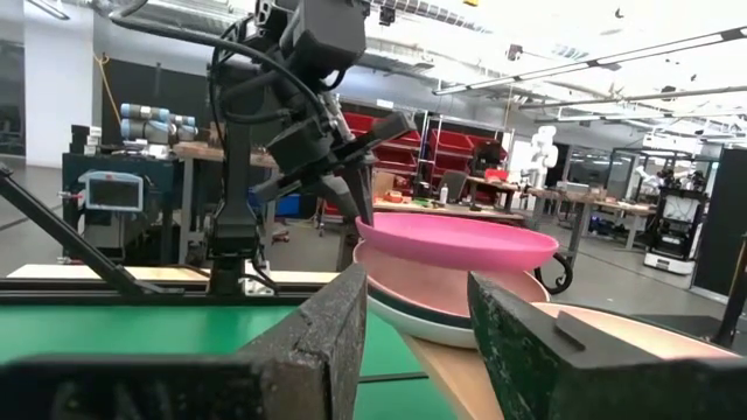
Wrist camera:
- the light pink plate at (x=491, y=238) separation from fingertips: 330 mm
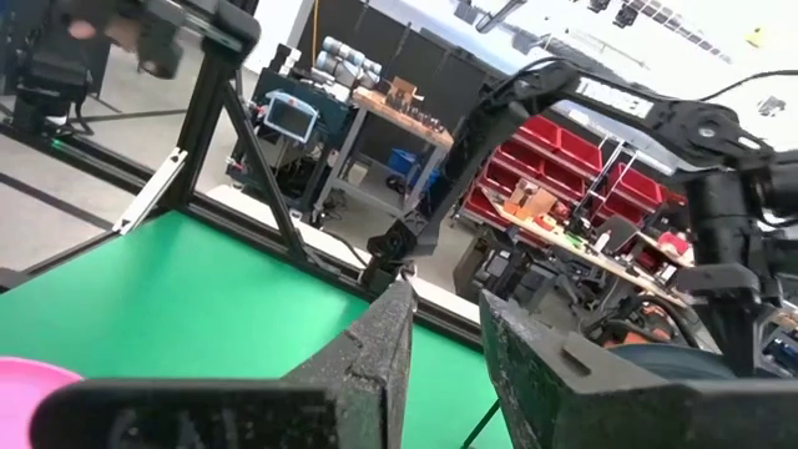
- the light pink plate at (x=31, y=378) separation from fingertips: 368 mm
